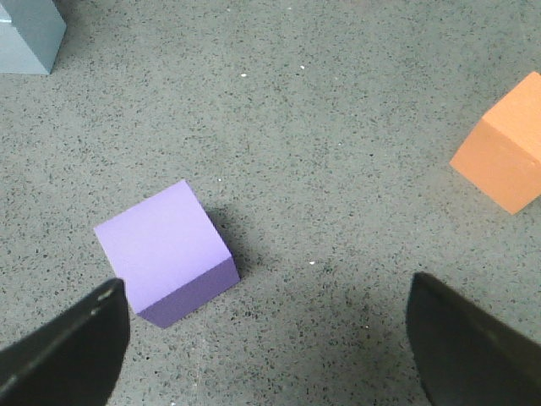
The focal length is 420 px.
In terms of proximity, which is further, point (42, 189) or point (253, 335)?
point (42, 189)

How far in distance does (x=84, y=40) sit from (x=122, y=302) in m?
0.356

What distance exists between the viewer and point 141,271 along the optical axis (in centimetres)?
23.7

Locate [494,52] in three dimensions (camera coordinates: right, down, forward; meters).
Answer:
(0.203, -0.126, 0.377)

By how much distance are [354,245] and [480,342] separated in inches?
8.72

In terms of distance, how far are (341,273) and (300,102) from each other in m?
0.150

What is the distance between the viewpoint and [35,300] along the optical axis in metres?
0.291

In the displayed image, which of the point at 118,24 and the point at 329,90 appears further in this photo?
the point at 118,24

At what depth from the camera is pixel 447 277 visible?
0.292 metres

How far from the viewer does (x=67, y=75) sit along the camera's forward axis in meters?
0.374

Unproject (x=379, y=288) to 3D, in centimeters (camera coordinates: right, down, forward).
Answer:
(7.8, 6.6, 29.0)

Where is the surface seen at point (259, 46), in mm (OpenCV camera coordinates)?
(-8, -136, 386)

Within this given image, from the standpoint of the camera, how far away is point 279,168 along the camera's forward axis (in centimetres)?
33.1

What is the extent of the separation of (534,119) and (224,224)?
222 mm

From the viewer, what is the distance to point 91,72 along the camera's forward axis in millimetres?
376

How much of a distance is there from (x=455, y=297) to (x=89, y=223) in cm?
27.9

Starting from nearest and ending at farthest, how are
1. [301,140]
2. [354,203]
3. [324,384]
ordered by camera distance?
1. [324,384]
2. [354,203]
3. [301,140]

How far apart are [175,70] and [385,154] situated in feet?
0.651

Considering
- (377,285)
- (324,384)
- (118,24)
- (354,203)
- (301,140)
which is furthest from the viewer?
(118,24)

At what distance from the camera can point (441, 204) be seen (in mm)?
315

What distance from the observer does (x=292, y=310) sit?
284 mm

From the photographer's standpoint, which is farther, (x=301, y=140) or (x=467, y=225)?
(x=301, y=140)

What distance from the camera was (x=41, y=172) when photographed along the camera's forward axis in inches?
13.11
